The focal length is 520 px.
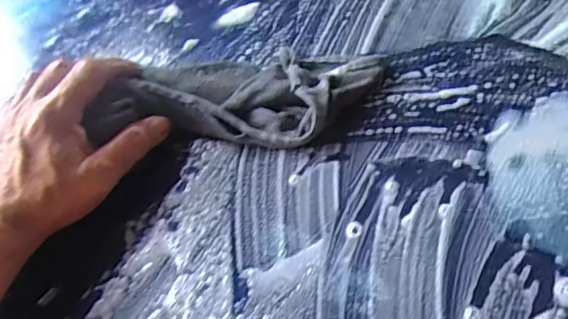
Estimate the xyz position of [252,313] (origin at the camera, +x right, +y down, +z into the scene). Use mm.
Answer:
(-20, 99, 332)

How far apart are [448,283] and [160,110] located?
24.6cm

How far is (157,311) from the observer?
348 mm

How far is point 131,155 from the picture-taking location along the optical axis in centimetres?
39.7

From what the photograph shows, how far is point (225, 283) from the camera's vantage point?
0.346 m

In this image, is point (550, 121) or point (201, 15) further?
point (201, 15)

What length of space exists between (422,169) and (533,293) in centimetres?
10.5

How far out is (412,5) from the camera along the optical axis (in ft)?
1.511

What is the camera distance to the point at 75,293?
37.3 cm

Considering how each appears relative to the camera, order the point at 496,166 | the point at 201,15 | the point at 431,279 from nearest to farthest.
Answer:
the point at 431,279
the point at 496,166
the point at 201,15

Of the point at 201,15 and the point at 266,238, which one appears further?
the point at 201,15

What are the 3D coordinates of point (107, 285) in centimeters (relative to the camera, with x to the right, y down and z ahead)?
(-12.5, 9.0, 36.9)

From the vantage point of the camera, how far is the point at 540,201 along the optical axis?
1.110 ft

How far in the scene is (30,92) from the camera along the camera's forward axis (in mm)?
423

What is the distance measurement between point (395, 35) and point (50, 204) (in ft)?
0.996

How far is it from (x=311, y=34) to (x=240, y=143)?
128mm

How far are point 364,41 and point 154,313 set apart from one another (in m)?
0.274

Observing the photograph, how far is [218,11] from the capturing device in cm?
50.1

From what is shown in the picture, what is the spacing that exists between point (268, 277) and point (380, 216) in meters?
0.085

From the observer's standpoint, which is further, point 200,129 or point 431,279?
point 200,129

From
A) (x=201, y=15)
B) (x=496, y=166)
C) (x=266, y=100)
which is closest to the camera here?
(x=496, y=166)

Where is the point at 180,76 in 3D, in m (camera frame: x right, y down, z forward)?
(-0.085, -0.069, 0.429)

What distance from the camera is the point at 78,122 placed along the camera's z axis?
385mm
